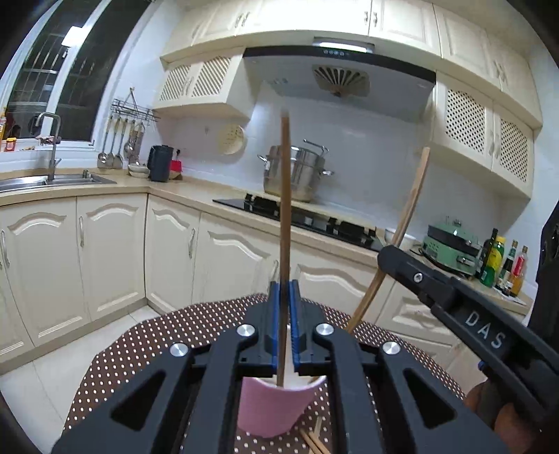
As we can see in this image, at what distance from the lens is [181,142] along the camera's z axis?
5.113 ft

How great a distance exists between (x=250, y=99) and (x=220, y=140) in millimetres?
370

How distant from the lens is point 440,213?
102.8 centimetres

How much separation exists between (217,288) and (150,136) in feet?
4.434

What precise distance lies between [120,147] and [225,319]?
1.522 meters

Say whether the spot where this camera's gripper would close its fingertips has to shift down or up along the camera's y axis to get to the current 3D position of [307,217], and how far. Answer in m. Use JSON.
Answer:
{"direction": "up", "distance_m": 0.103}

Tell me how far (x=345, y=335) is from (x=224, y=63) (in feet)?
4.910

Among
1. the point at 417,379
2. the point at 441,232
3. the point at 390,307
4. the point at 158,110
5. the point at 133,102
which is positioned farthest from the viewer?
the point at 158,110

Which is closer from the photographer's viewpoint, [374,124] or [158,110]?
[374,124]

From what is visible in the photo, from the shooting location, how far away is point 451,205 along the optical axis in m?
0.991

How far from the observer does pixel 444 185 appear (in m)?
0.992

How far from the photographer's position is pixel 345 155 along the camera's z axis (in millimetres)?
1184

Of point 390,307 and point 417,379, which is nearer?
point 417,379

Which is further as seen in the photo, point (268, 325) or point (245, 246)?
point (245, 246)

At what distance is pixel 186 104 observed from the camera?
113.5cm

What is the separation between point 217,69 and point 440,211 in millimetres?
1627

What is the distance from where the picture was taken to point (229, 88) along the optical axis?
1.016 metres

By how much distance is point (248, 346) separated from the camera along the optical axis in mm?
74

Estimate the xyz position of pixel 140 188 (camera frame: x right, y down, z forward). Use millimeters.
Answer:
(-722, -236, 922)

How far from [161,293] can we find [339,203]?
117.0 centimetres

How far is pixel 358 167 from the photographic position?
3.838ft

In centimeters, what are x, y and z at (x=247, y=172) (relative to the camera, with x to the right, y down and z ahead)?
(-22.7, -41.7, 140.6)

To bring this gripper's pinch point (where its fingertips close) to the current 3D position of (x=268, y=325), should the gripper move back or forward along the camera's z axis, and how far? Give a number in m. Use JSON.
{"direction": "back", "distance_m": 0.046}

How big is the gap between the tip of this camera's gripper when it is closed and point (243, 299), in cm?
31.6

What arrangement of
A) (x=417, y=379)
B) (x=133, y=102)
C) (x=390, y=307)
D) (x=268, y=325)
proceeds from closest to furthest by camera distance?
(x=417, y=379) → (x=268, y=325) → (x=390, y=307) → (x=133, y=102)

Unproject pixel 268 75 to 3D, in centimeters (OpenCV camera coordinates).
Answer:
(-7.2, -90.6, 98.9)

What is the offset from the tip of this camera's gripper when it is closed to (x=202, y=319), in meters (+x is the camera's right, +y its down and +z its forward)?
(-0.131, 0.108, 0.193)
